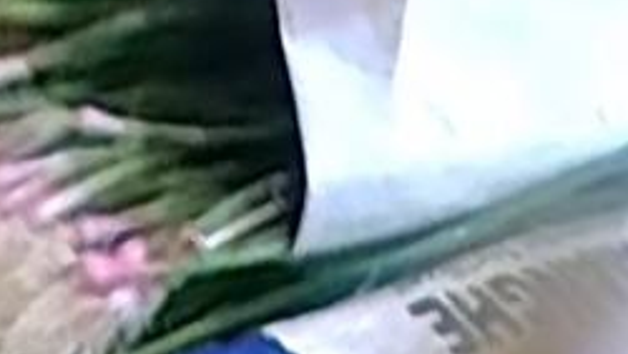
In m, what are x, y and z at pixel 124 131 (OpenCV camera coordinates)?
(-0.080, -0.019, 0.665)

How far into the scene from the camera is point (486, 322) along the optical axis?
0.609 meters

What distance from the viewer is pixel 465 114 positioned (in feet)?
2.147

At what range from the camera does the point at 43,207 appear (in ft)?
2.128

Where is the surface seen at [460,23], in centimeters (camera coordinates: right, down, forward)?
(6.0, -6.2, 63.7)

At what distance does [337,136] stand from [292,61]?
0.036 m

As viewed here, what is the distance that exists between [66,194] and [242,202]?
75 mm

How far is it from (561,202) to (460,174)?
0.170ft

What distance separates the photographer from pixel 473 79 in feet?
2.132

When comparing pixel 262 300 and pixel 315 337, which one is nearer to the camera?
pixel 315 337

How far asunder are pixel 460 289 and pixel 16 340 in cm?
17.1

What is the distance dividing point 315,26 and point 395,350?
0.137 m

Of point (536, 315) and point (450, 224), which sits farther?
point (450, 224)

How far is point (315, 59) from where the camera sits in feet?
2.055

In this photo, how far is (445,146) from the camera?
0.654 meters

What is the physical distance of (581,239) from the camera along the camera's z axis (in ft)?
2.153

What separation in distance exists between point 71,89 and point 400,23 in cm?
15.2

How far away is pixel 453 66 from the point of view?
643 mm

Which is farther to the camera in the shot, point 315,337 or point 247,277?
point 247,277

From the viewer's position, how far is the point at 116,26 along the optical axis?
692 mm

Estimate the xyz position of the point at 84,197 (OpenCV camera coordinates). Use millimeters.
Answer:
(-96, 8, 664)
